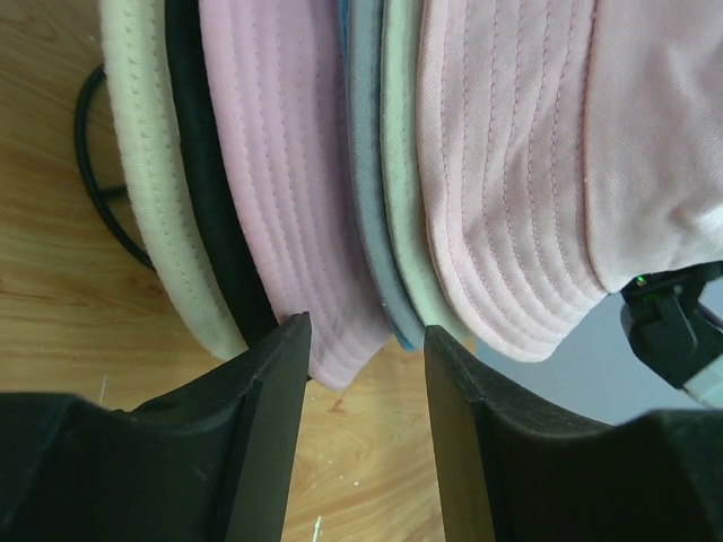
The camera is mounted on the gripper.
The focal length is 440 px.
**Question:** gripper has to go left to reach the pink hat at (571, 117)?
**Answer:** no

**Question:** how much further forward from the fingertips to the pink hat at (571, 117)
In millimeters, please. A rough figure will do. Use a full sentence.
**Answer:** In the gripper's forward direction, the gap from the tips to the pink hat at (571, 117) measures 44 mm.

